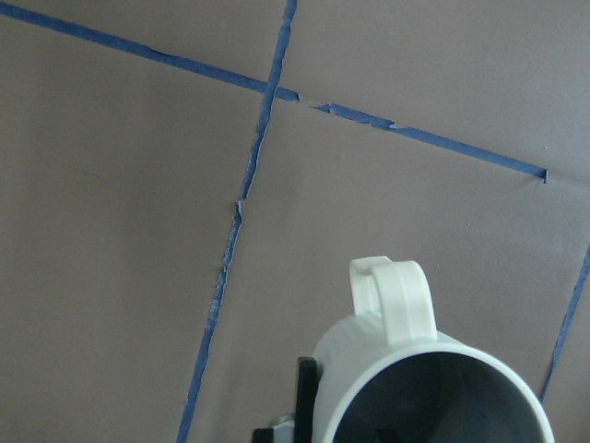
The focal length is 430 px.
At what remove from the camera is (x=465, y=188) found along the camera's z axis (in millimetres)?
441

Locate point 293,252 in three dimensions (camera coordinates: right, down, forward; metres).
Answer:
(-0.002, 0.028, 0.418)

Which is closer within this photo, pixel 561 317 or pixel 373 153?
pixel 373 153

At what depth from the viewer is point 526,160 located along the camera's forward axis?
449mm

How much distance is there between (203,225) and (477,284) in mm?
296

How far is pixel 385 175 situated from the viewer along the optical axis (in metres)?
0.423

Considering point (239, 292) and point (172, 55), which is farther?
point (239, 292)

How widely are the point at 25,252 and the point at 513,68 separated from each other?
0.493 m

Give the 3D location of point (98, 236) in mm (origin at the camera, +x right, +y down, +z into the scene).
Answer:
(-176, 11, 382)

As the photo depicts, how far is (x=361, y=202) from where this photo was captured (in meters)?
0.423

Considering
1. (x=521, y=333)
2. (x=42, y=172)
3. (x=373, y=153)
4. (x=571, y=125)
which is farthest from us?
(x=521, y=333)

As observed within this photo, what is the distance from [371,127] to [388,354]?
0.925ft

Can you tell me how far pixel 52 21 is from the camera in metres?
0.349

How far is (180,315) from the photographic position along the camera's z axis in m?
0.407

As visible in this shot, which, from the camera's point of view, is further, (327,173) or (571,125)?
(571,125)

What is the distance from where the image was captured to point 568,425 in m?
0.516

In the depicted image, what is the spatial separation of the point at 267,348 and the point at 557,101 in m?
0.392

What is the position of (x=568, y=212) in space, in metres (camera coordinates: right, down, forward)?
(0.299, -0.012, 0.469)

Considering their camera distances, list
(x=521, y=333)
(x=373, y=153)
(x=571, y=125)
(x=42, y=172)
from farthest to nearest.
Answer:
(x=521, y=333), (x=571, y=125), (x=373, y=153), (x=42, y=172)

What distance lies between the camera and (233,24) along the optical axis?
0.375 metres

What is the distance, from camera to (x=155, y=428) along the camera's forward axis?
0.420 meters

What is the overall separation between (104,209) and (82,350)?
13.3 cm

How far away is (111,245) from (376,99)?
0.919ft
